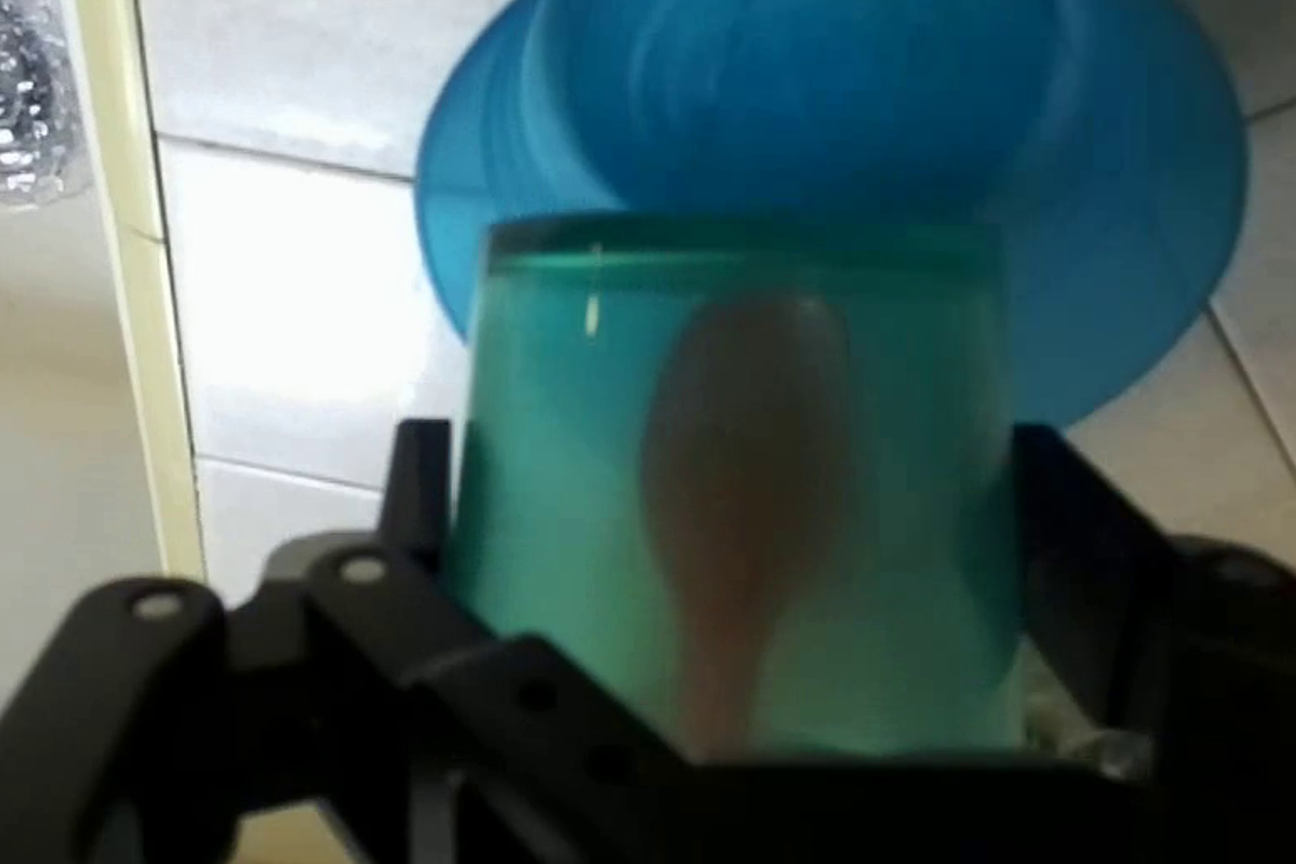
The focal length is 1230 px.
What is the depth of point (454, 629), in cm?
11.0
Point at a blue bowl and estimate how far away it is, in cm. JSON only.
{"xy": [831, 32], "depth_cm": 21.0}
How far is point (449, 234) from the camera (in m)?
0.20
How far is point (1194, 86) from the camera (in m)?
0.17
